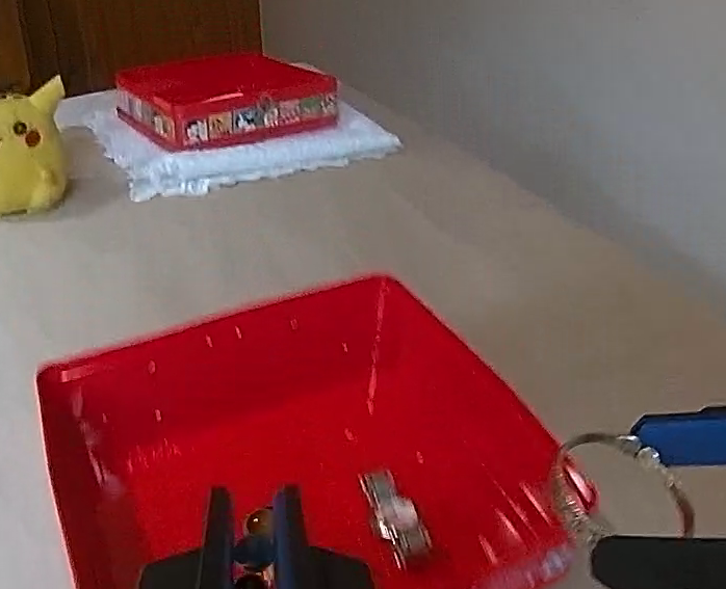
At what distance from the camera does the surface at (277, 27) appear? (in centimeters)

254cm

Find the real distance, not the image one, between the surface at (468, 102) and the surface at (277, 27). (in centimeters)

128cm

From the camera's point of view, is the surface at (485, 153) or the surface at (684, 109) farther away?

The surface at (485, 153)

Find the real distance, not the image one, between the surface at (485, 153) and the surface at (205, 7). (in centimeters)

161cm

Estimate depth: the surface at (656, 156). (in centimeters)

115cm

Give me the range from the camera to the surface at (468, 102). (in centimeters)

163cm

the depth at the surface at (205, 7)? (in centimeters)

254cm

